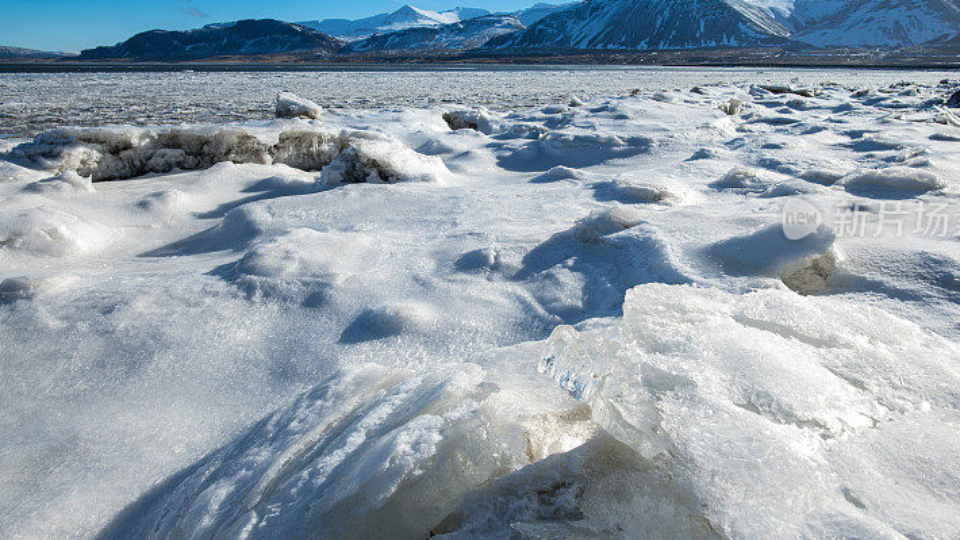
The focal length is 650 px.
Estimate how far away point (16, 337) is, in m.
2.53
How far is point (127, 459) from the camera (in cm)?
217.1
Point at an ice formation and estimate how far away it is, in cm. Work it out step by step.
Location: (381, 163)
Edges: (329, 164), (446, 168)
Span in the image = √((446 - 329)² + (168 - 164)²) = 117 px
True span ≈ 84.6 cm
Depth = focal length × true span / span in the image = 650 × 84.6 / 117 = 470.0 cm
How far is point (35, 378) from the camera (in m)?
2.42
